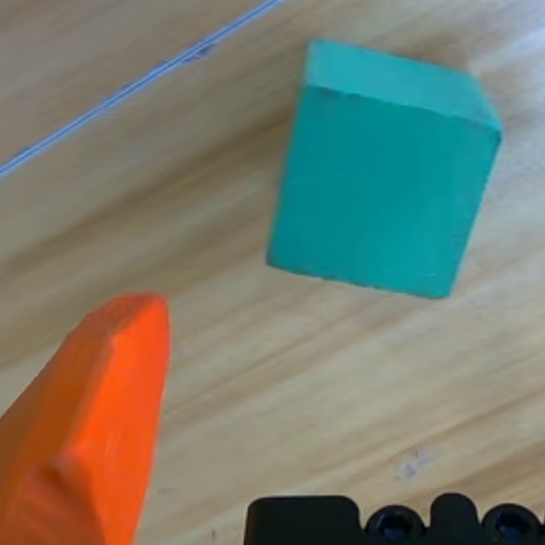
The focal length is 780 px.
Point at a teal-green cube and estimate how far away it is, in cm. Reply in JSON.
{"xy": [397, 135], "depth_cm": 15.0}
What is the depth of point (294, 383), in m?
0.228
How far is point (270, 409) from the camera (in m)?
0.232
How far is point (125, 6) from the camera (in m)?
0.177
